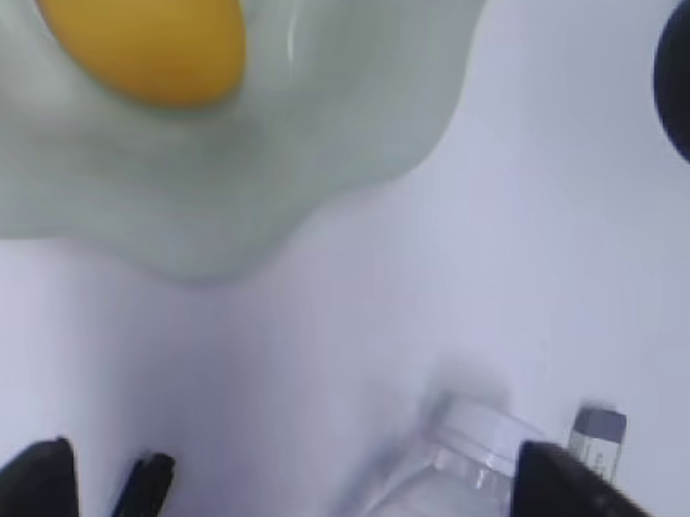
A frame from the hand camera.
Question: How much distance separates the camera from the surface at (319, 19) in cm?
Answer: Approx. 27.4 centimetres

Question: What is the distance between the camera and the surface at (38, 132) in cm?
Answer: Approx. 25.2 centimetres

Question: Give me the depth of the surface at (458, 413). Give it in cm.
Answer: Approx. 30.0 centimetres

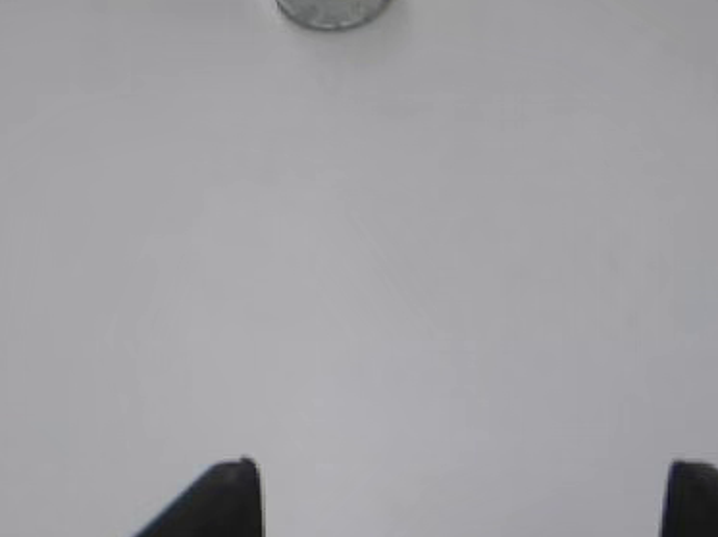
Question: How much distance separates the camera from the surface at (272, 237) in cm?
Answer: Approx. 40.3 centimetres

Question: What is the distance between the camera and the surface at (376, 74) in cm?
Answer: Approx. 44.9 centimetres

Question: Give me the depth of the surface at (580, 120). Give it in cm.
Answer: Approx. 42.7 centimetres

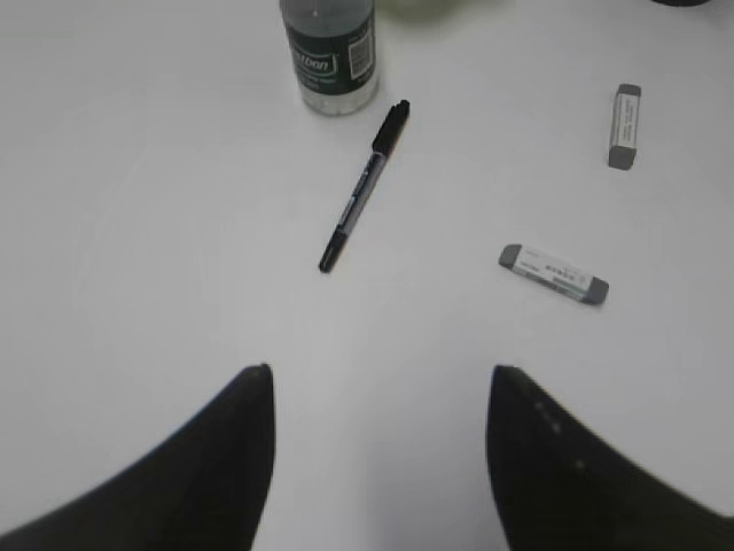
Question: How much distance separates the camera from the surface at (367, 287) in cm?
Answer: Approx. 35.8 centimetres

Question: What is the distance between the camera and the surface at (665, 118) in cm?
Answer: Approx. 40.1 centimetres

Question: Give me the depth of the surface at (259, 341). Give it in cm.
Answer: Approx. 34.6 centimetres

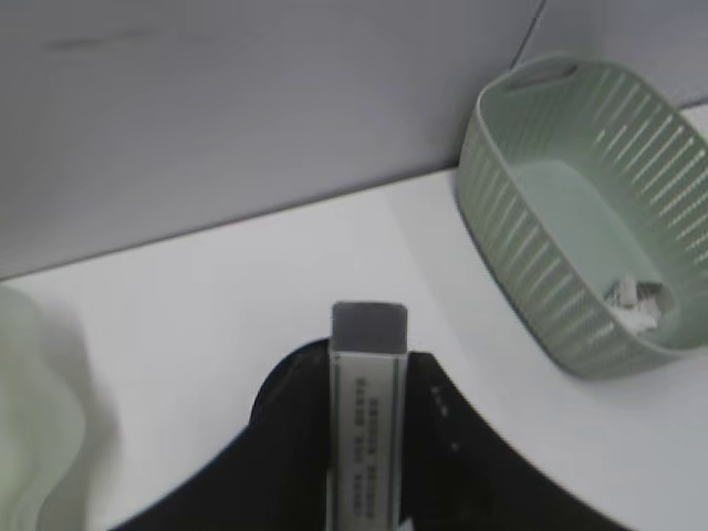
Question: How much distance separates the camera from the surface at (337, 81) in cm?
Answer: Approx. 32.5 centimetres

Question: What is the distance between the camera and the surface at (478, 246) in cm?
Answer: Approx. 41.7 centimetres

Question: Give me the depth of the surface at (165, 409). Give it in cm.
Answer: Approx. 32.4 centimetres

